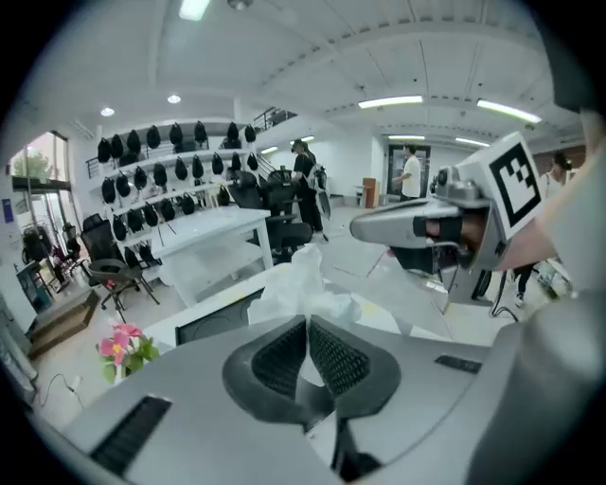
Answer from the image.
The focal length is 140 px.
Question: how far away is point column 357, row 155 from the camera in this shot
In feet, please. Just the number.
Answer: 13.6

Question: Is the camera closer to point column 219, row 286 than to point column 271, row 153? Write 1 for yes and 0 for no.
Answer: 1

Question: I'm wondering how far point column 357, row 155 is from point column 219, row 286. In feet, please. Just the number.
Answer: 16.8

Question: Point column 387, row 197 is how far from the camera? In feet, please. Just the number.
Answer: 16.3

